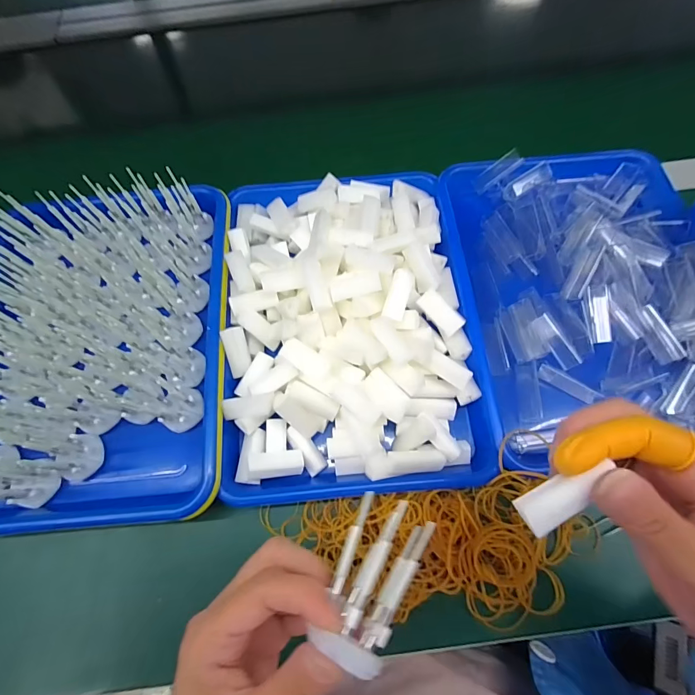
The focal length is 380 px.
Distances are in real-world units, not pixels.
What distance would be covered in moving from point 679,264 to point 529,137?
1319 millimetres

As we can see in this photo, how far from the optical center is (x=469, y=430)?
34.8cm

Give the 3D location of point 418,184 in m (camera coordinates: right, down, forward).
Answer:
(0.079, -0.181, 0.425)

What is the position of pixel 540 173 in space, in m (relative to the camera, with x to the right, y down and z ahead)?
(0.207, -0.186, 0.409)

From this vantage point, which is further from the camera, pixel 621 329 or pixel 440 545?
pixel 621 329

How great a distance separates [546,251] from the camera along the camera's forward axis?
0.387m

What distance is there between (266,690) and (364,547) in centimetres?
13.9

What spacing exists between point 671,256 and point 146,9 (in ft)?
4.133

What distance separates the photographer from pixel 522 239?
399mm

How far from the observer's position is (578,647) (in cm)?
38.0

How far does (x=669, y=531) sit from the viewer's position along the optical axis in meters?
0.155

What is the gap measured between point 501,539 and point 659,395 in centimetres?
19.6

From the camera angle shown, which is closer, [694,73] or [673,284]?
[673,284]

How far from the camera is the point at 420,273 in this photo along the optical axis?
1.188ft

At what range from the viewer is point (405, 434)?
0.334 m

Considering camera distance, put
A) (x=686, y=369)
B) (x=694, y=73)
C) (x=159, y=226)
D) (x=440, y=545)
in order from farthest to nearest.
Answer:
(x=694, y=73) > (x=159, y=226) > (x=686, y=369) > (x=440, y=545)

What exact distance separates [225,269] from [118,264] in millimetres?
105

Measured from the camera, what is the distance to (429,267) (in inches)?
14.28

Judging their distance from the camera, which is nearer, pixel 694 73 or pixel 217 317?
pixel 217 317

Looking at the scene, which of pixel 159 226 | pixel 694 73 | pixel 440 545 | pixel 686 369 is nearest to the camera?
pixel 440 545

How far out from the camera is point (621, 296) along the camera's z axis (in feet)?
1.199

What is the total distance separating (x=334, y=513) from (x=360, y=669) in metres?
0.155

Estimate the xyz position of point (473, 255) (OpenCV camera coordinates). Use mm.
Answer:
(134, -97, 406)
